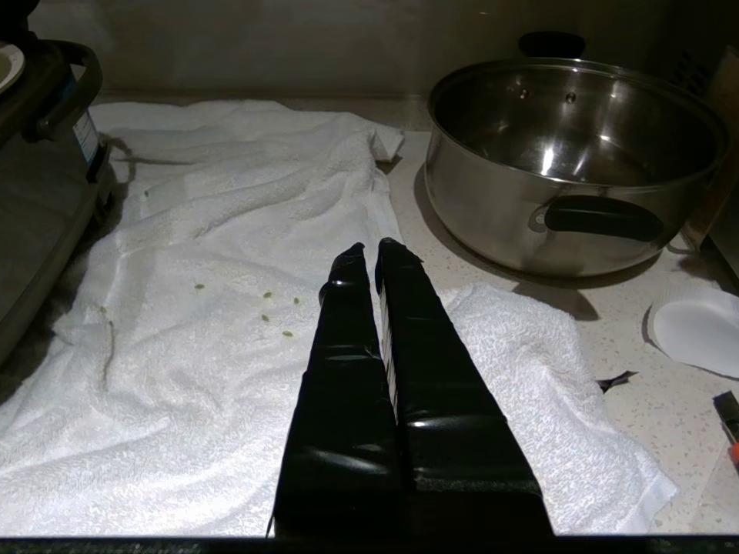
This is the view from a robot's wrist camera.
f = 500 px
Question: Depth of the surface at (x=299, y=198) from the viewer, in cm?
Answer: About 52.8 cm.

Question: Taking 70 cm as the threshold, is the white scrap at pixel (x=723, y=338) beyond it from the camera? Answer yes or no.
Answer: No.

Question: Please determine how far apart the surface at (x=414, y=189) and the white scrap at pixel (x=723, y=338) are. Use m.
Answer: About 0.313 m.

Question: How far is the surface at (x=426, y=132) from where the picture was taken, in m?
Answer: About 0.642 m.

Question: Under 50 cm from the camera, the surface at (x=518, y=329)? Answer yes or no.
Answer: Yes.

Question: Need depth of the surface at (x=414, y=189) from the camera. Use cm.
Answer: About 56.6 cm.

